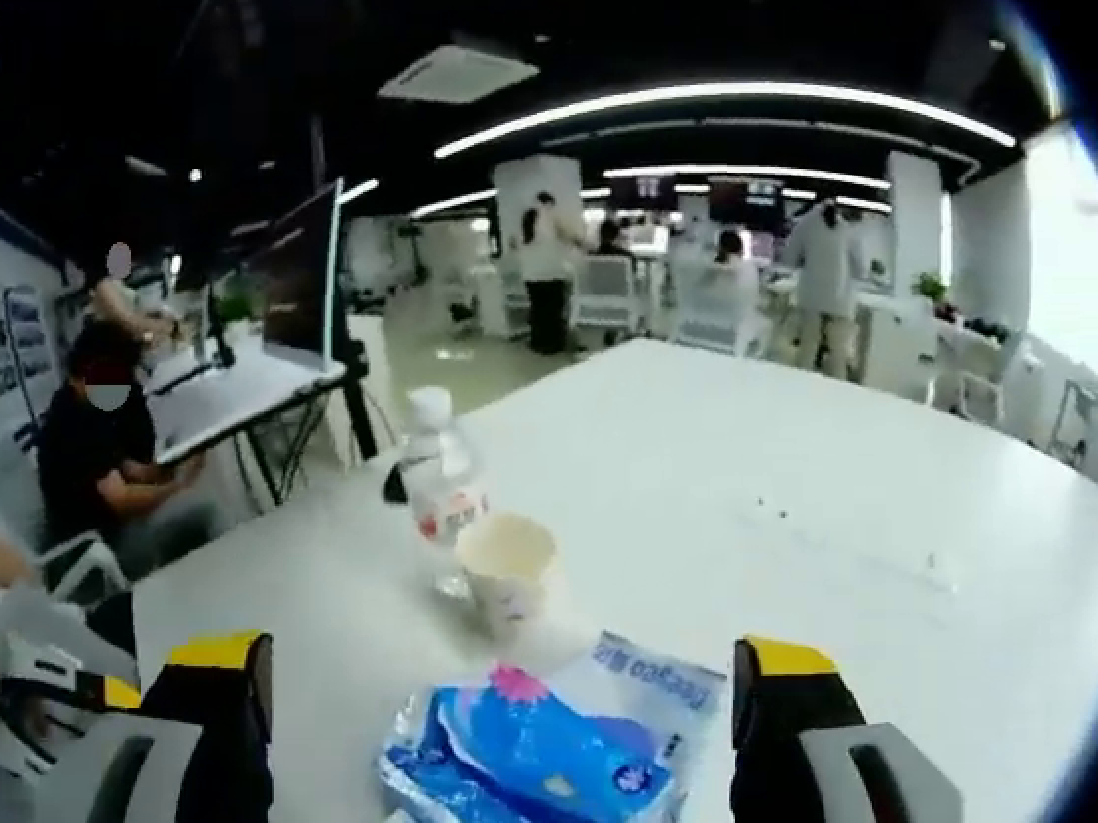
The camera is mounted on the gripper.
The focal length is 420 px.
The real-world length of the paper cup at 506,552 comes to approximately 8.7 centimetres.
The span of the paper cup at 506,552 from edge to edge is 6.1 centimetres.
